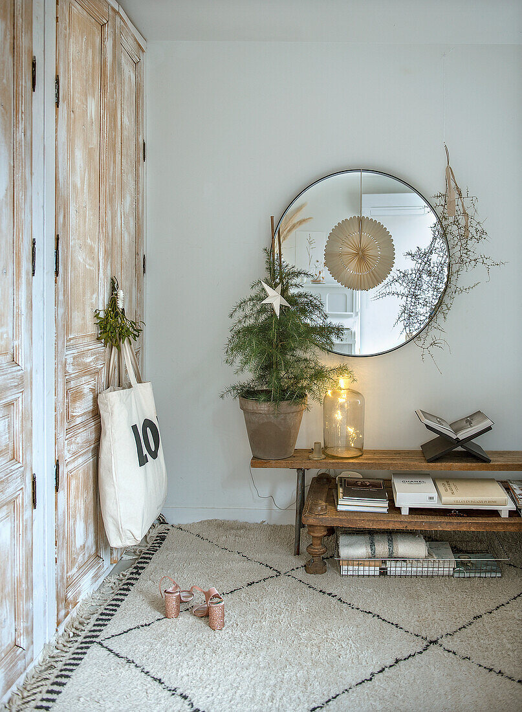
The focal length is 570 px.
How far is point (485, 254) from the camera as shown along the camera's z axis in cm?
272

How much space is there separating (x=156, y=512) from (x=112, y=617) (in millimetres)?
453

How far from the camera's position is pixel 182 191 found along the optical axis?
111 inches

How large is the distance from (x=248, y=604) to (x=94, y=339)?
1141 mm

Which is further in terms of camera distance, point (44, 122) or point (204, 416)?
point (204, 416)

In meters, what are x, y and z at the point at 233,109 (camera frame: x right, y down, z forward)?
(-0.13, -1.20, 2.78)

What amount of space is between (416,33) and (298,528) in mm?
2282

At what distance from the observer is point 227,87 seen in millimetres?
2773

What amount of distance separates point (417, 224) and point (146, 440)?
5.17 ft

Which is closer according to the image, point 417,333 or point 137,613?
point 137,613

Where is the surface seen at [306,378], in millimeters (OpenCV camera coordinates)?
(201, 101, 2502)

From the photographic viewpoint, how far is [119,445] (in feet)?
6.95

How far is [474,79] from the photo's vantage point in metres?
2.69

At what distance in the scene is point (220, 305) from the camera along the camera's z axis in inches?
112

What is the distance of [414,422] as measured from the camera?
2803 mm

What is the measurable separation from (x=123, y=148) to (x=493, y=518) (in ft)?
7.29

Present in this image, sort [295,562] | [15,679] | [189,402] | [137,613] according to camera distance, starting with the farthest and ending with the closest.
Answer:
[189,402], [295,562], [137,613], [15,679]

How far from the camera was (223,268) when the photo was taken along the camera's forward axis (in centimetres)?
283

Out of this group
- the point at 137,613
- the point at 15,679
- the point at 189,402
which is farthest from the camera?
the point at 189,402

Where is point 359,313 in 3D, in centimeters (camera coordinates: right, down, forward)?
(47, -20, 272)

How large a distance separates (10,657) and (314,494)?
1.39m

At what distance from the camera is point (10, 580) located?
1.58m
